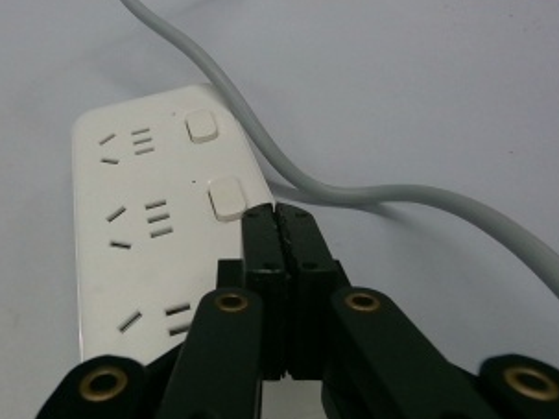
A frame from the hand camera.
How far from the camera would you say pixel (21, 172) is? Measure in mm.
About 188 mm.

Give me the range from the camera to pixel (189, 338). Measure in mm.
The depth is 60 mm.

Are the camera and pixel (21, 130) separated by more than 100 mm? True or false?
true

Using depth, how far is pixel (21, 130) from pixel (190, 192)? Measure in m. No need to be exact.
Close to 0.13 m.

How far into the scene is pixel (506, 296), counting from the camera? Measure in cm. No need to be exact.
15 cm.

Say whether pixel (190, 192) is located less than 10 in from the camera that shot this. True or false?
true

